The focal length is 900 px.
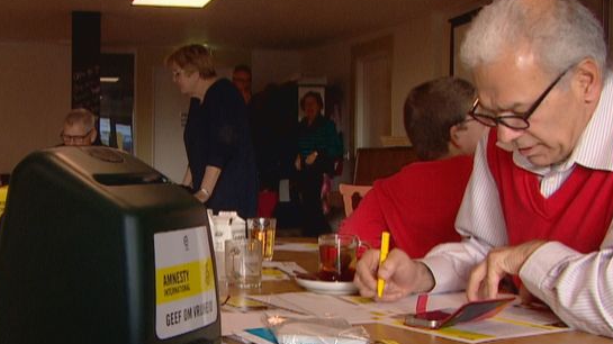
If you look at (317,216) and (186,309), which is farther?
(317,216)

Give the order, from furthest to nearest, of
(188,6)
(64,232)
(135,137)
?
(135,137) > (188,6) > (64,232)

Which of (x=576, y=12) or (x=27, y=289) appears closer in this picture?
(x=27, y=289)

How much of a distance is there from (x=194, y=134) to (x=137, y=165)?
15.1 ft

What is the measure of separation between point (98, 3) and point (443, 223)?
8271 millimetres

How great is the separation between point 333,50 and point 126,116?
3.49 meters

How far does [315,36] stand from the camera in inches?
523

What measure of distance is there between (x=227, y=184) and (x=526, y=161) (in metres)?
3.27

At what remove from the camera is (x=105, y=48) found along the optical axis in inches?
558

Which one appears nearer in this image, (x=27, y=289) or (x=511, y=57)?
(x=27, y=289)

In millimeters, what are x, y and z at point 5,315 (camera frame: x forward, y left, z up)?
(718, 244, -116)

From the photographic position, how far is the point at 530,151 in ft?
6.65

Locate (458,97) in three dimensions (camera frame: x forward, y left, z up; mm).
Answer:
(3268, -547, 270)

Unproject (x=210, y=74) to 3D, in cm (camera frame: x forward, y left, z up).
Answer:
(555, 59, 60)

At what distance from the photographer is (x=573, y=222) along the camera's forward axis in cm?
202

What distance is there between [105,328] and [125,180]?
0.42 ft

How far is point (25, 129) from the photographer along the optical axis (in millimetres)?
13974

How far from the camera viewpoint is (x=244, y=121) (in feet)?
17.1

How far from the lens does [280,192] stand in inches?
544

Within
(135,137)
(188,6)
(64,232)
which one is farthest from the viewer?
(135,137)

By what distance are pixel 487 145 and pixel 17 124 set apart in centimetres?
1261

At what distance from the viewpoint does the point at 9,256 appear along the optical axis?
2.36 feet

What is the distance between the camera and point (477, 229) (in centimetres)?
238
